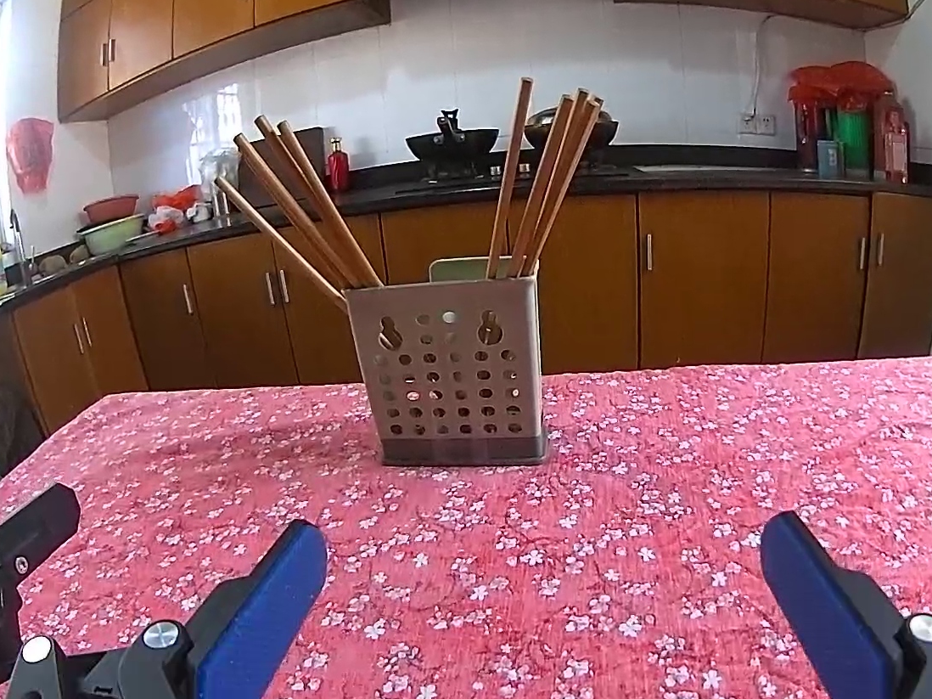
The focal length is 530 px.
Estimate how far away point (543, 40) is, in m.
1.750
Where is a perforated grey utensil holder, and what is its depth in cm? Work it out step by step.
Position in the image: (449, 357)
Edge pixels: (363, 380), (540, 369)
Size in pixels = √((540 - 363)² + (380 - 369)²) = 177 px
True size ≈ 13.0 cm
Depth = focal length × true size / size in pixels = 530 × 13.0 / 177 = 38.9 cm
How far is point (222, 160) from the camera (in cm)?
181.5
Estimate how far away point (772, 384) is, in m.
0.490
